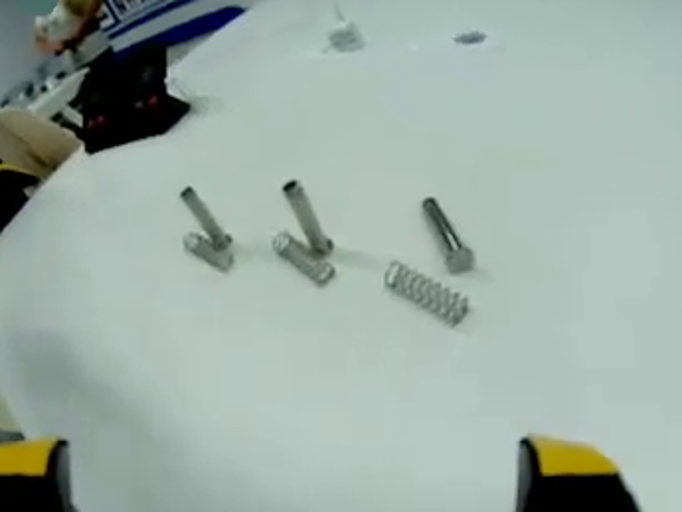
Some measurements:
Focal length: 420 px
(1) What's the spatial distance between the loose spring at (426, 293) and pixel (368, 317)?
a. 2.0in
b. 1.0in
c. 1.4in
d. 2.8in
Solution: c. 1.4in
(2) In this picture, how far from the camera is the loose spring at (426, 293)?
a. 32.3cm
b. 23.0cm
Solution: b. 23.0cm
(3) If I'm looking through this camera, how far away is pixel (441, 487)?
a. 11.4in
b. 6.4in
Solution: b. 6.4in
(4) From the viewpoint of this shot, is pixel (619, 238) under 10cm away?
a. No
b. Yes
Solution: a. No
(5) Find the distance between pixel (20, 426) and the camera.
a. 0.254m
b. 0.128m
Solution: a. 0.254m
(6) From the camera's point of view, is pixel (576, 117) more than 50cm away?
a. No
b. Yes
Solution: a. No
